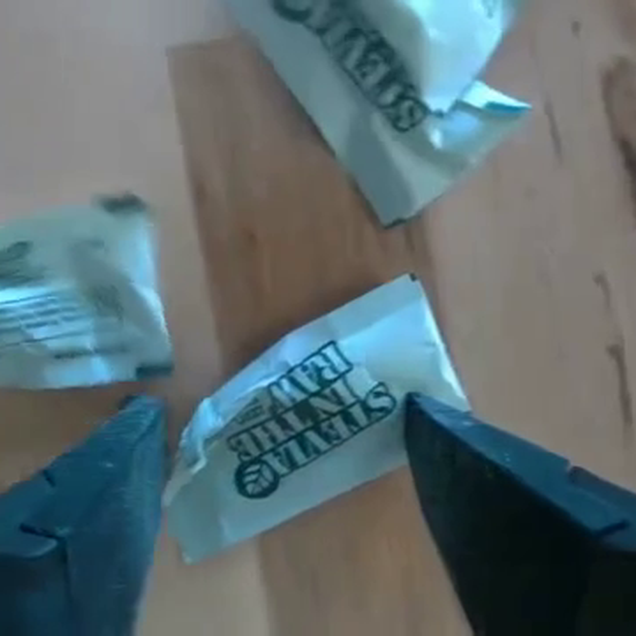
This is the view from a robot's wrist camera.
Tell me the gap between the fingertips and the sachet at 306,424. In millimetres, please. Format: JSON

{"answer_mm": 9}

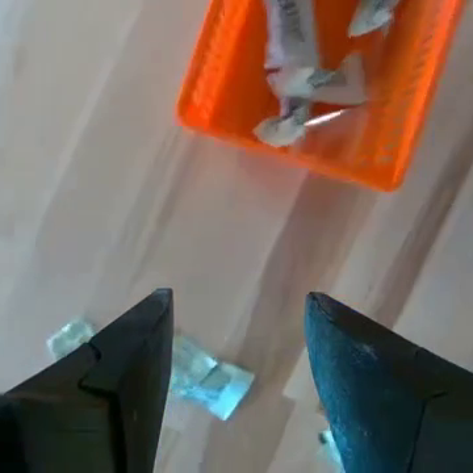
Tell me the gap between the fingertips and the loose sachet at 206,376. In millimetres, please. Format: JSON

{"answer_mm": 161}

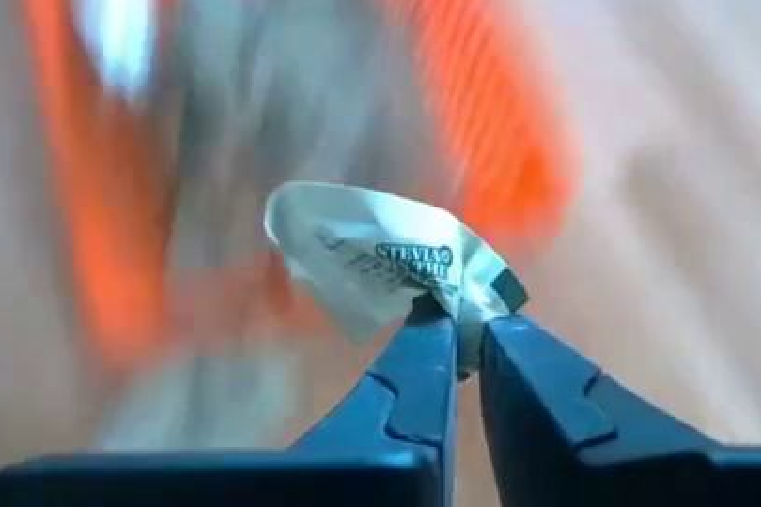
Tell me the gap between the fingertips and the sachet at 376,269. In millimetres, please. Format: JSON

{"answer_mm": 20}

